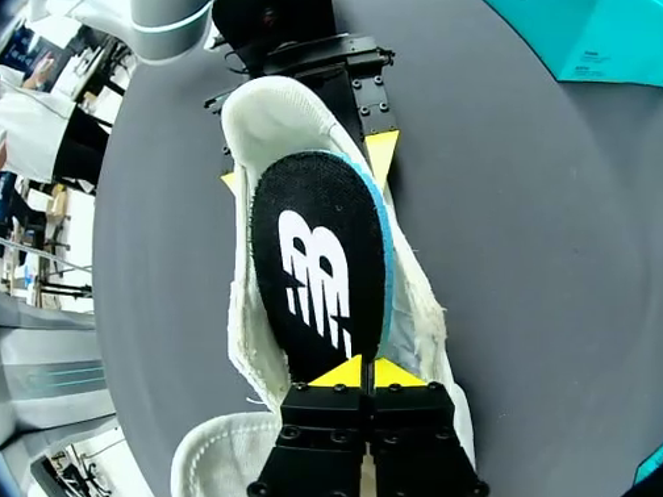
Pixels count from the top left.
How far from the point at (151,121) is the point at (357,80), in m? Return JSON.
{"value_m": 0.358}

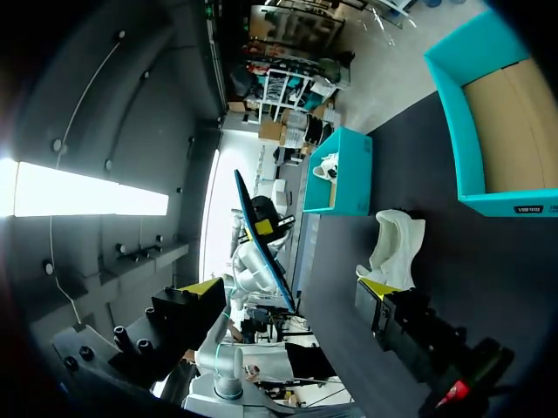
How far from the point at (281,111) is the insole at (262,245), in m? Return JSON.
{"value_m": 4.661}

